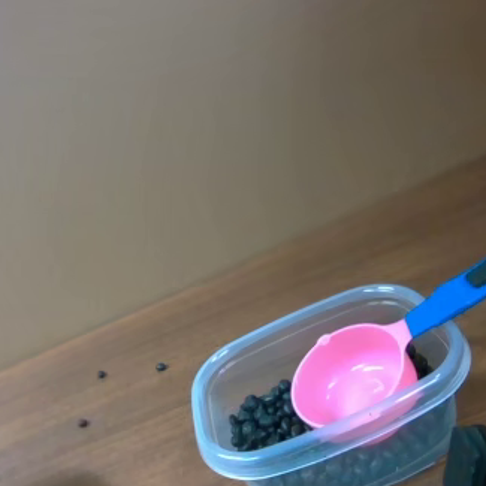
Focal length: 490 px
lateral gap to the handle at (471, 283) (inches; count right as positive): +5.2
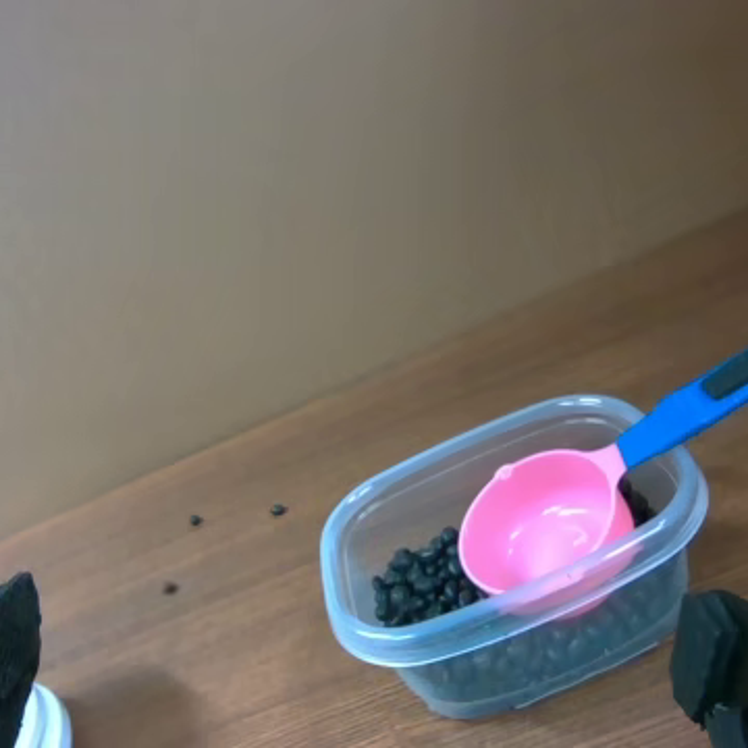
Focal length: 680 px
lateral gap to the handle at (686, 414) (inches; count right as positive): +4.8
